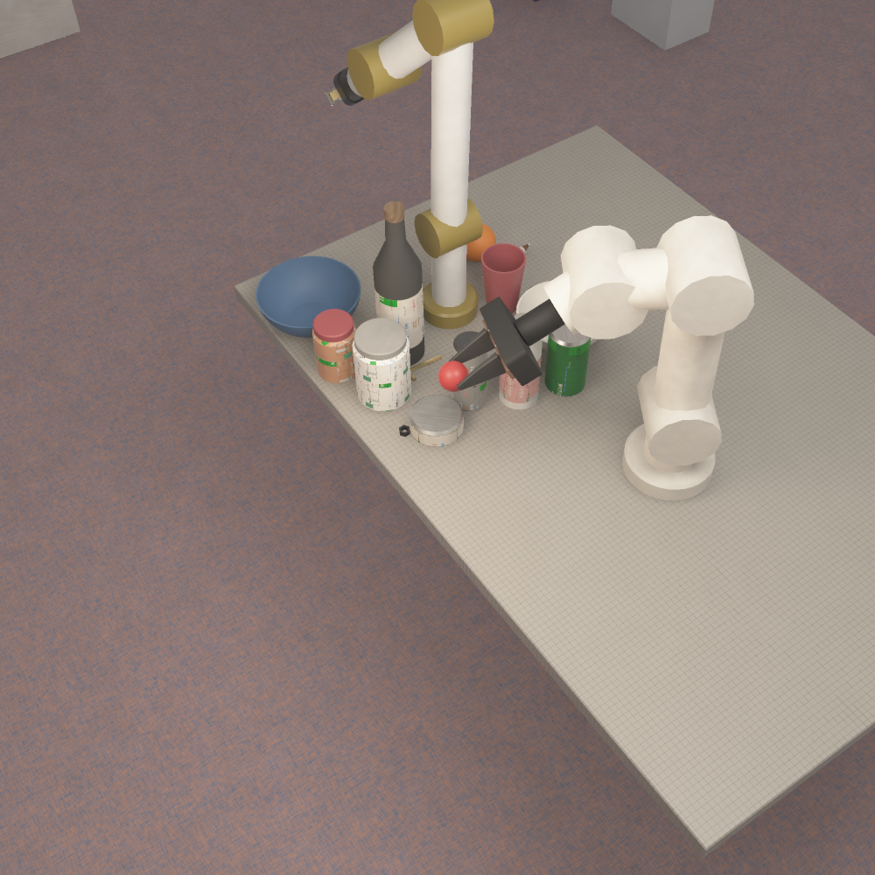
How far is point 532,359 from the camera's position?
1530 millimetres

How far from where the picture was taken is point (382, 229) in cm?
213.0

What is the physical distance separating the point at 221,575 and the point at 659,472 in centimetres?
111.6

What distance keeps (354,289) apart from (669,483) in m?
0.637

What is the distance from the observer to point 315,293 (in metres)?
2.010

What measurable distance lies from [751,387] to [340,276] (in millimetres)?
712

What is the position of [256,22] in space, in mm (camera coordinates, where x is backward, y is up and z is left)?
(-3876, 1392, 606)

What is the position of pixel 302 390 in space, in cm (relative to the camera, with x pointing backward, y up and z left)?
(-280.1, 11.3, 32.8)

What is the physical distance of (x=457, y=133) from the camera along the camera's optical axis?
167.2 centimetres

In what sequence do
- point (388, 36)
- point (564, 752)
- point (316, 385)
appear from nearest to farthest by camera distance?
point (388, 36)
point (316, 385)
point (564, 752)

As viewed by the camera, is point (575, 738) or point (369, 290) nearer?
point (369, 290)

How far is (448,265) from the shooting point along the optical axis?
187.4 cm

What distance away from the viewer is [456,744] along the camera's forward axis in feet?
7.247

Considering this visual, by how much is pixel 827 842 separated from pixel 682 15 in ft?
8.541

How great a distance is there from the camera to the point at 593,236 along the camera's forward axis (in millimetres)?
1530

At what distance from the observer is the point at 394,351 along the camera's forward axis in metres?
1.748

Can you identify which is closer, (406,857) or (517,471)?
(517,471)
